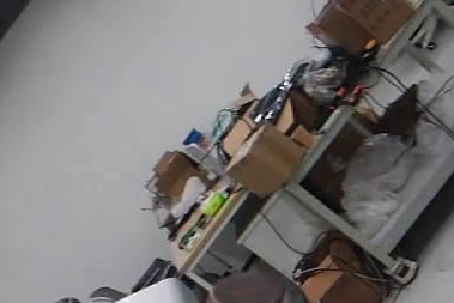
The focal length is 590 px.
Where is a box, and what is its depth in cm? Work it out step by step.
Location: (268, 158)
Edge pixels: (244, 145), (289, 179)
Size in pixels = sqrt((289 - 244)**2 + (179 - 145)**2) = 56 px
Real size ~ 23.7 cm
Distance = focal length * real size / size in pixels = 590 * 23.7 / 56 = 249.7 cm
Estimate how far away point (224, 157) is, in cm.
298.6
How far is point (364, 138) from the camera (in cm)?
297.9
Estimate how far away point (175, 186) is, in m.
4.187
